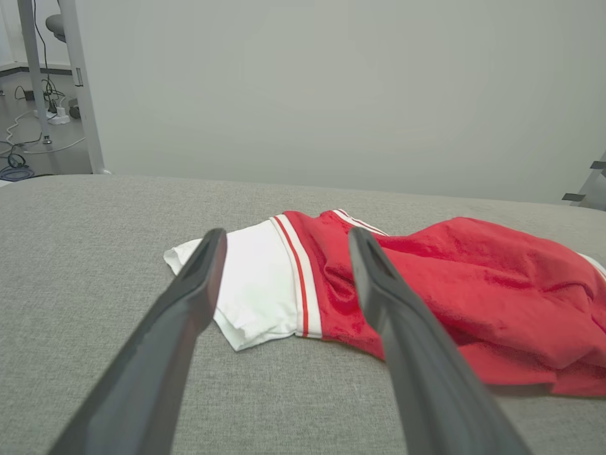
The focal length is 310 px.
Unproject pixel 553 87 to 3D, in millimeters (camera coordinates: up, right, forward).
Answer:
(291, 520, 657)

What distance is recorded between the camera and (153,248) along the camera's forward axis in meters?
0.287

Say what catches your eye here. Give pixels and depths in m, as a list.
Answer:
- garment [470, 296]: 0.242 m

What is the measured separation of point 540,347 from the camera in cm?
21.1

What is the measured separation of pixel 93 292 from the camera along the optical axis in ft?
0.770

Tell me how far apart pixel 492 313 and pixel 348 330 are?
3.95 inches

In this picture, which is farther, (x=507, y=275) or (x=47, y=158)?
(x=47, y=158)

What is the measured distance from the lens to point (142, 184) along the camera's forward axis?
39.8 centimetres

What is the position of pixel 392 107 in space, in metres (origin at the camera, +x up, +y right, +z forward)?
(0.248, 0.185, 0.646)

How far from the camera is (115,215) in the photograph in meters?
0.325

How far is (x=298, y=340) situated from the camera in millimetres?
232

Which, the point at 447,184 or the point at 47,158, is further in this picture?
the point at 47,158

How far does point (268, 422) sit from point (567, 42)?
832mm

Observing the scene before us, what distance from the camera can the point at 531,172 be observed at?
77.7cm

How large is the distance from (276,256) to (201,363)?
0.119 meters

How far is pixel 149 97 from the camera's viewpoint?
0.575m

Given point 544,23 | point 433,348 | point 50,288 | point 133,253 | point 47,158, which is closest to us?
point 433,348

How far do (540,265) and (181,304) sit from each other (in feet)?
0.968
